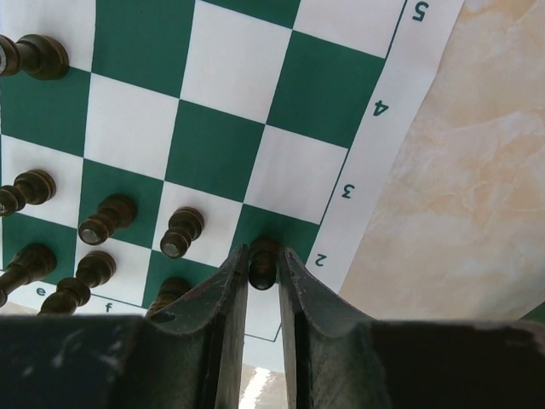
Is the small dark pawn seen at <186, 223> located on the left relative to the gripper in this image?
yep
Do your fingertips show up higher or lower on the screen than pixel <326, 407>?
higher
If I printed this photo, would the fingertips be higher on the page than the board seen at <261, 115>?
nope
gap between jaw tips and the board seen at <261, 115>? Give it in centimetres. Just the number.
5.9
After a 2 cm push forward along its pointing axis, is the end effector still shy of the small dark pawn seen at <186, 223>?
nope
